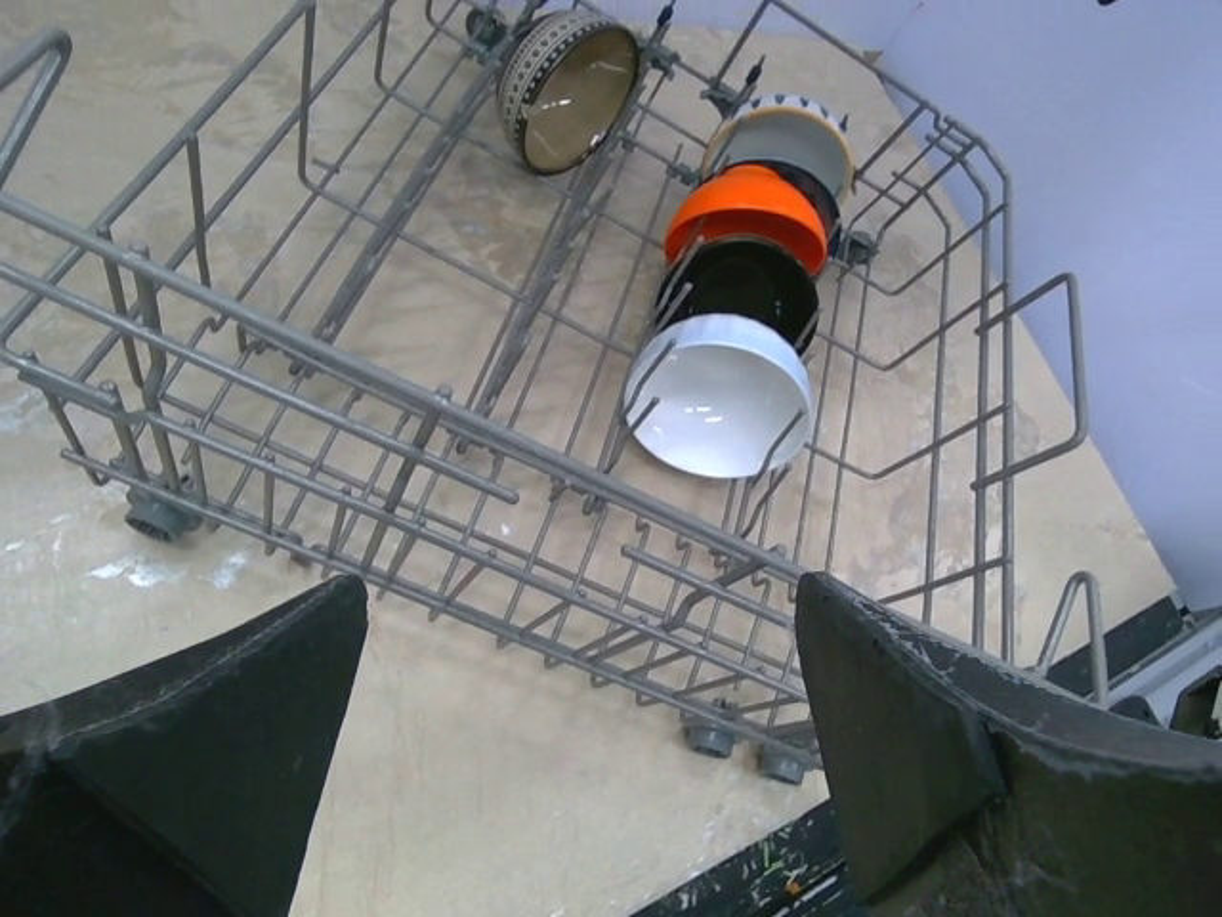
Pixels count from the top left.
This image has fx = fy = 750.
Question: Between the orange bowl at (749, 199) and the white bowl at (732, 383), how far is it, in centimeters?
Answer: 12.1 centimeters

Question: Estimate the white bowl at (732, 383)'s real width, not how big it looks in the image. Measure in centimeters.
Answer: 12.1 centimeters

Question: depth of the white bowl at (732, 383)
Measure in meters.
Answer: 0.486 meters

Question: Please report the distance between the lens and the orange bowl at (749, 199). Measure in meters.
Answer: 0.486 meters

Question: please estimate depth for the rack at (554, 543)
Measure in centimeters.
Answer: 47.6 centimeters

